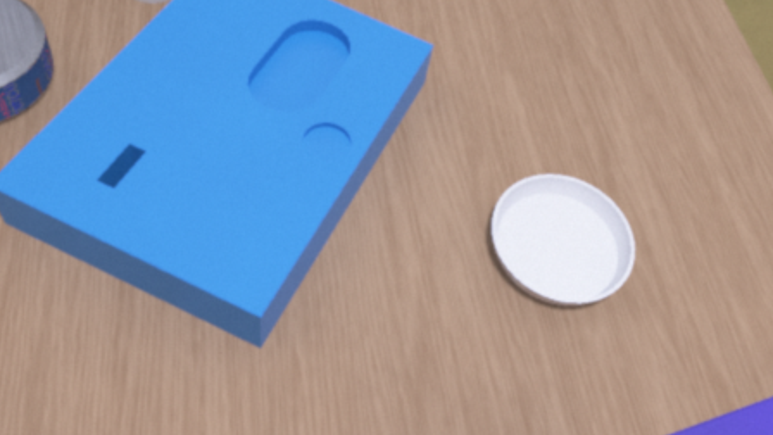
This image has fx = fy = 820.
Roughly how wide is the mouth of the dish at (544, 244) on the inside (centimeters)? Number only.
8.2
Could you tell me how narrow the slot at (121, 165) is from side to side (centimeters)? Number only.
1.0
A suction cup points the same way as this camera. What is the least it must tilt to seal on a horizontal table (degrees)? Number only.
32
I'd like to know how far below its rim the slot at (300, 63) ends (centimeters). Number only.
1.0
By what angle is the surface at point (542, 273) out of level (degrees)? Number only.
0
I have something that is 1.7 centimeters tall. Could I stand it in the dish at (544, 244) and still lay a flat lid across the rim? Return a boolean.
false
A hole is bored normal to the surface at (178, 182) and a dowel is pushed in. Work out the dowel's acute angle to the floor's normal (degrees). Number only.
0
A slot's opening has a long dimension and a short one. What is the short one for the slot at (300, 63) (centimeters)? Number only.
4.3
